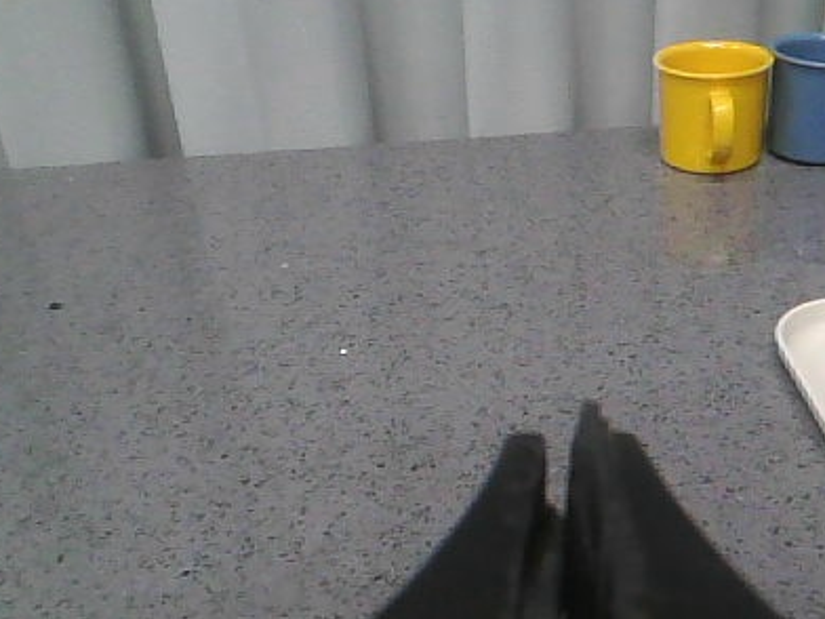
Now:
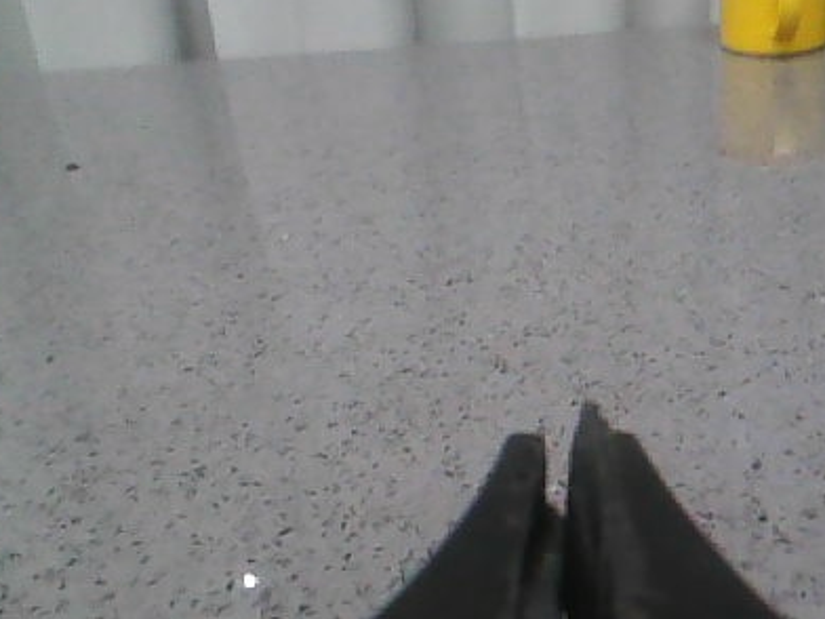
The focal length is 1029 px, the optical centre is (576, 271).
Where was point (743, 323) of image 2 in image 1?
hidden
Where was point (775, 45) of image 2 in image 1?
[711, 166]
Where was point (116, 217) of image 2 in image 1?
[102, 379]
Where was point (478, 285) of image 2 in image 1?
[438, 475]
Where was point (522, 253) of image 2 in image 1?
[478, 435]
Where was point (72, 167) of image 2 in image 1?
[54, 307]
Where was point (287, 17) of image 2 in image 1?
[250, 120]
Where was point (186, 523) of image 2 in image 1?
out of view
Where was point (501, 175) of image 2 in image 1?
[458, 330]
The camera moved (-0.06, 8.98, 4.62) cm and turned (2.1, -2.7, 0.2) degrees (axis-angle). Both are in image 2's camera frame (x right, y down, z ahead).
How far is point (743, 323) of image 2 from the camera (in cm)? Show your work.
Same point in image 1: hidden, so can't triangulate
Depth ≈ 31.9 cm
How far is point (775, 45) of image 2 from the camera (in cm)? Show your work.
Same point in image 1: (711, 166)
Lens distortion: small
Without the rotation = (711, 166) rotated by (-2.1, 2.7, -0.2) degrees = (760, 203)
Shift in y = 203 - 45 = 158 px
Pixels from centre = 203 - 271 = -68 px
Depth = (focal length * move down - pixels from centre * move ahead) / shift = (1029 * 8.98 - (-68) * 4.62) / 158 = (9240.42 - (-314.16)) / 158 = 9554.58 / 158 = 60.5 cm
